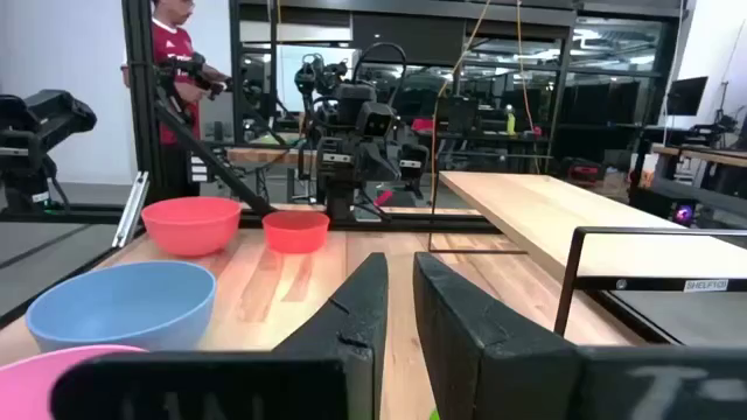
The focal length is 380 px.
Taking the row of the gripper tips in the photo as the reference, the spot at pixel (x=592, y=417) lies below it.
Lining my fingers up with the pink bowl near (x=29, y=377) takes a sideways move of 25 centimetres to the left.
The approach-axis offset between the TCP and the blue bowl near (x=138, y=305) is 25 centimetres.
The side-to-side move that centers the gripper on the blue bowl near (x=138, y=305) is 26 centimetres to the left.
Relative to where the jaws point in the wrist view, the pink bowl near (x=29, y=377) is 14 centimetres down.
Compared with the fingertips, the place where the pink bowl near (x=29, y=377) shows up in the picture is lower.
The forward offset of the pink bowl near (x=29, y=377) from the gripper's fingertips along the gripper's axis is 11 centimetres.
